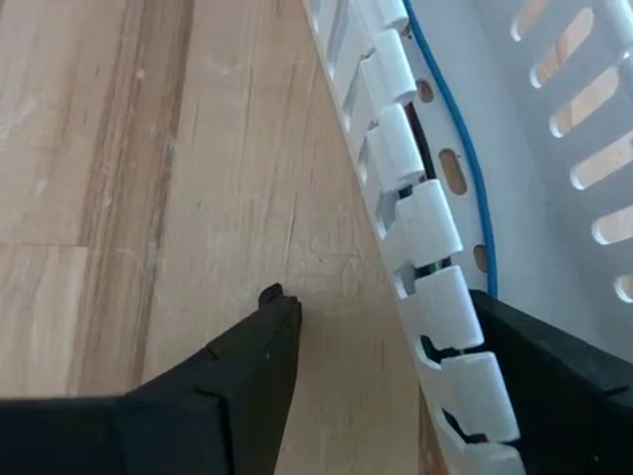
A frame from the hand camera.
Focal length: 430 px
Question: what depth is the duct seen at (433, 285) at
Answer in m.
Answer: Around 0.080 metres.

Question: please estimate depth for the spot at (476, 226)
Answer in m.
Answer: Around 0.123 metres.

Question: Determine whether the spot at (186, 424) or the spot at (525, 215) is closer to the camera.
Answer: The spot at (186, 424).

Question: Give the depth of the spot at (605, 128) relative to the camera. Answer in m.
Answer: Around 0.102 metres.

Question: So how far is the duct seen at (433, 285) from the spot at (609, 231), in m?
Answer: Around 0.073 metres.

